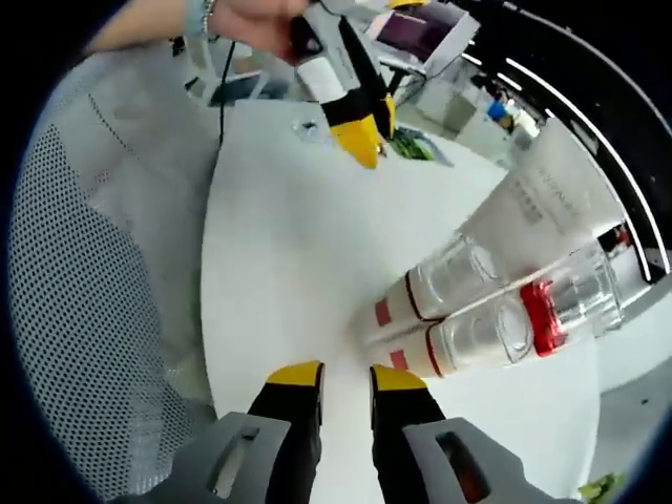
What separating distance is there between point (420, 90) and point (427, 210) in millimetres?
3554

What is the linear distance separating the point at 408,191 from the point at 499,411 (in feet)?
1.043

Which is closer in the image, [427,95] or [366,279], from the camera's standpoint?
[366,279]

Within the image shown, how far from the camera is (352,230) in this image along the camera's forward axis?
223mm

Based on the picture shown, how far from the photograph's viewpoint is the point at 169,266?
5.73 inches

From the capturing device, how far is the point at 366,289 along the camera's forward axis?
0.197 meters

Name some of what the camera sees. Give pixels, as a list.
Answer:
- red band (543, 317)

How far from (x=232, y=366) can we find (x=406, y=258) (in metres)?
0.192

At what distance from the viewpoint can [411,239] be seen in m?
0.247

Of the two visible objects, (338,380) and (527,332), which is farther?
(338,380)

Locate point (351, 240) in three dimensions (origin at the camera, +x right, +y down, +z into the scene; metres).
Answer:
(0.002, -0.022, 0.217)

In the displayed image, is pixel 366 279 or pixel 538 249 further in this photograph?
pixel 366 279

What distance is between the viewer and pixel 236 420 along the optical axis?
0.163 feet

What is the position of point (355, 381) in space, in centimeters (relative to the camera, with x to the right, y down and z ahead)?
(0.5, 9.1, 15.5)

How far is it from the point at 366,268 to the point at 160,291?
0.188m

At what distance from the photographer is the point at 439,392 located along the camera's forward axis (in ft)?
0.563

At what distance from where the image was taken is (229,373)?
126 millimetres

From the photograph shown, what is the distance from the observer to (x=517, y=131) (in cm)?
123.3
